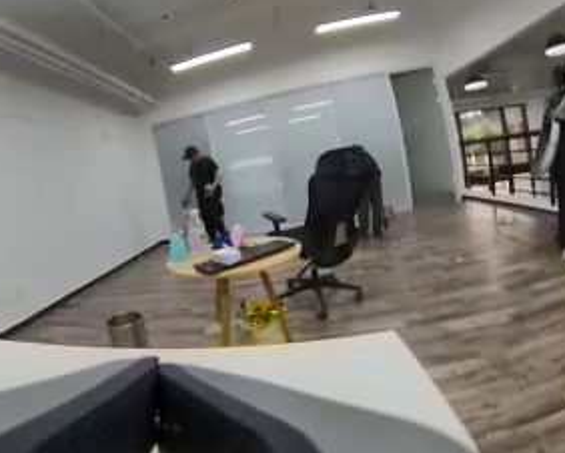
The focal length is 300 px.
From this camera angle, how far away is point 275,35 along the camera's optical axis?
490.8 cm

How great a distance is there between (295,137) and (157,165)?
257.7 cm

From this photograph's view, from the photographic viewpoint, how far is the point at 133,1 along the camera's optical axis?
3077 millimetres

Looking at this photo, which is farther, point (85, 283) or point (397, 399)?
point (85, 283)

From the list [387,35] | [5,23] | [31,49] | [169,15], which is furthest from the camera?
[387,35]

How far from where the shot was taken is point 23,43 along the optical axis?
179.9cm

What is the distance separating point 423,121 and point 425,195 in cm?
123.7

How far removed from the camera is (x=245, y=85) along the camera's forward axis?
16.569 feet

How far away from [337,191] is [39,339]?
8.330 feet

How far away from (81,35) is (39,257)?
3.15 metres

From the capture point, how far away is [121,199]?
411.0 centimetres

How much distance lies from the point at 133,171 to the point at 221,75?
7.760 ft

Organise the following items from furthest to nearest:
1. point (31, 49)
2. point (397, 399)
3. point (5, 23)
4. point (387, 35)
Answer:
point (387, 35) → point (31, 49) → point (5, 23) → point (397, 399)

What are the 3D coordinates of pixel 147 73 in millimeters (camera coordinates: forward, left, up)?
(4866, 2358, 2948)

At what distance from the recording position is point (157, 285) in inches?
122.47

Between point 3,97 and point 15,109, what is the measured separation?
18.5 centimetres

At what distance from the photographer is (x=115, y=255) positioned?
374.6cm

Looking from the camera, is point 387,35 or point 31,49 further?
point 387,35

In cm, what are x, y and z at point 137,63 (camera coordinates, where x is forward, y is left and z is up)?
(435.8, 231.5, 288.7)

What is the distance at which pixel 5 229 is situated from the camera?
1.90m

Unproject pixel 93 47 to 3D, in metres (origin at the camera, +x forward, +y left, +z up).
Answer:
(3.346, 2.550, 2.696)

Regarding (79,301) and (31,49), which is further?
(79,301)

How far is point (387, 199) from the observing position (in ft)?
17.83
